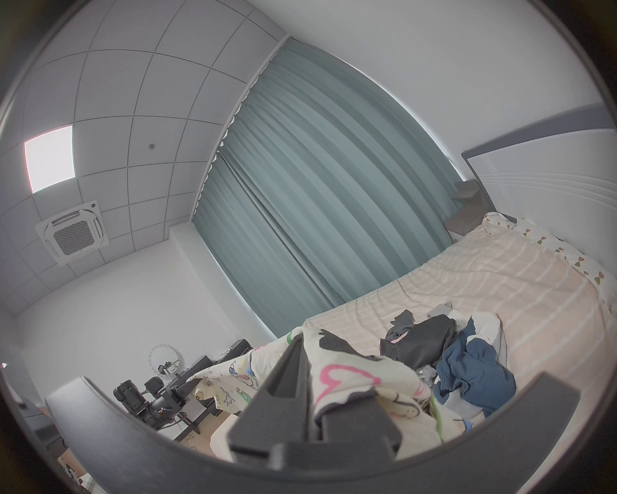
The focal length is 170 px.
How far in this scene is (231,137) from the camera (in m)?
1.792

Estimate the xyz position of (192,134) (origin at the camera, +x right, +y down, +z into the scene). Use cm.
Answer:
(-140.5, -136.2, 149.9)

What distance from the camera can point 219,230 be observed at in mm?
2502

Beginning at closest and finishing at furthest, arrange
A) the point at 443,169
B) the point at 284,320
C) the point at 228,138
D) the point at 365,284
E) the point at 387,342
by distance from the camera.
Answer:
the point at 387,342 → the point at 443,169 → the point at 365,284 → the point at 228,138 → the point at 284,320

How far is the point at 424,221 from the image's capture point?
1.196m

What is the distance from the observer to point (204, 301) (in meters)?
2.602

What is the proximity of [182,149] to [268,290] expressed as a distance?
88.46 inches

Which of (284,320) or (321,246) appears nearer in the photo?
(321,246)

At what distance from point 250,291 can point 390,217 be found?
2.355 metres

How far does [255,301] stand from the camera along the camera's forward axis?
266.7cm

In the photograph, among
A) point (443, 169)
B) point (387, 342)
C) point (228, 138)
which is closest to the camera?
point (387, 342)

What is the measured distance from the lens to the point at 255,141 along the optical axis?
1.654 m

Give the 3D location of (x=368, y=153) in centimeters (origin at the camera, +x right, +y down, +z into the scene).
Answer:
(49.5, -77.9, 122.1)

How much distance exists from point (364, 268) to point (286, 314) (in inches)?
56.95

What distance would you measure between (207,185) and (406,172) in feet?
8.852

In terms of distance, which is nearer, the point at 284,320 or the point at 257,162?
the point at 257,162

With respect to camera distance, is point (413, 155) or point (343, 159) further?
point (343, 159)

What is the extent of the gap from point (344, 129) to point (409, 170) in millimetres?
647

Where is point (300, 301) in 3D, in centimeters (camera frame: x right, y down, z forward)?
(-11.0, 70.3, 211.3)

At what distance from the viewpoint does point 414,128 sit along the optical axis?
100.5 cm

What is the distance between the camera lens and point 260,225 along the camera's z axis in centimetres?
200.7

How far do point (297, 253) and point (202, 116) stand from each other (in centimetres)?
197.8

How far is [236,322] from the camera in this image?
2544 millimetres
